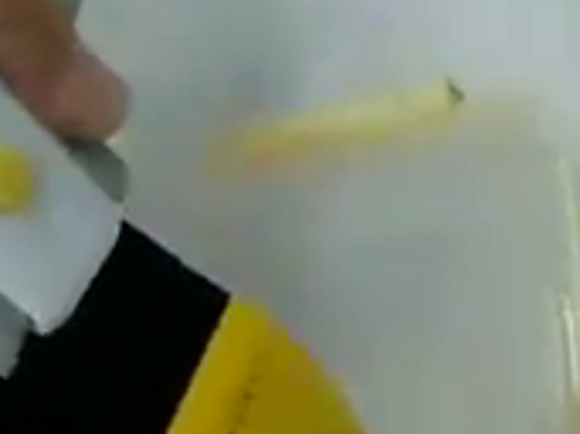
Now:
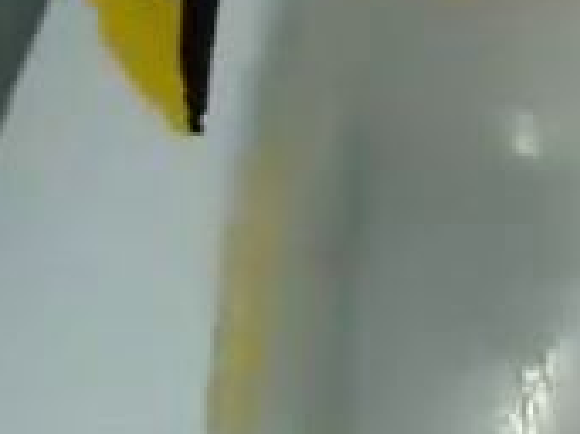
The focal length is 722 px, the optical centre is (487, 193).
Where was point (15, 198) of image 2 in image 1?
hidden
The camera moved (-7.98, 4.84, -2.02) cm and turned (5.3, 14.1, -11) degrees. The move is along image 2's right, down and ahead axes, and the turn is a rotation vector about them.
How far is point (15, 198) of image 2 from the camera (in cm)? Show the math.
Match in image 1: hidden, so can't triangulate
Estimated depth ~ 22.2 cm
